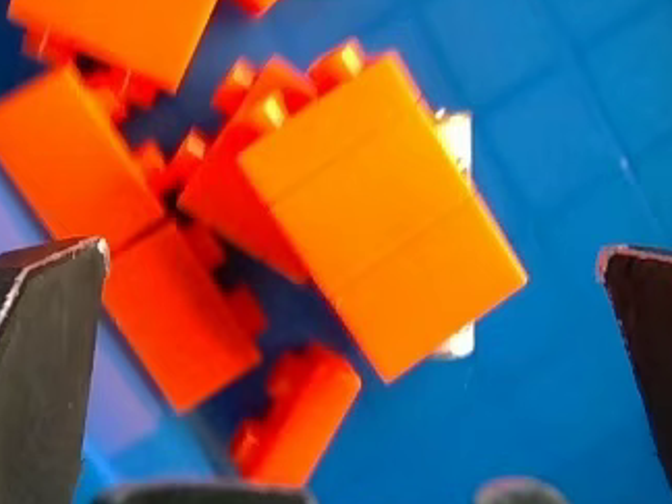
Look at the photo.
> Tell me the distance between the camera and the point at (160, 374). Roughly is fine.
Approximately 0.14 m
> Using depth, how far is the point at (44, 436) from the point at (214, 272)? Roughly is fine.
Approximately 0.07 m
> distance from camera to the point at (166, 3)? Roughly is fine.
Approximately 0.13 m
> Would the point at (457, 393) be more than 0.11 m from the camera in this shot?
Yep
> Is the point at (108, 177) nearer to the camera than the point at (59, 305), or the other way round?
The point at (59, 305)
> how far is it the point at (457, 393) to the point at (166, 3)
Roughly is fine.
Approximately 0.10 m
> Is the point at (44, 436) more distant from the camera than 0.2 m?
Nope
> Quick check: how far is the point at (160, 374) from the point at (59, 305)? Roughly is fine.
Approximately 0.06 m
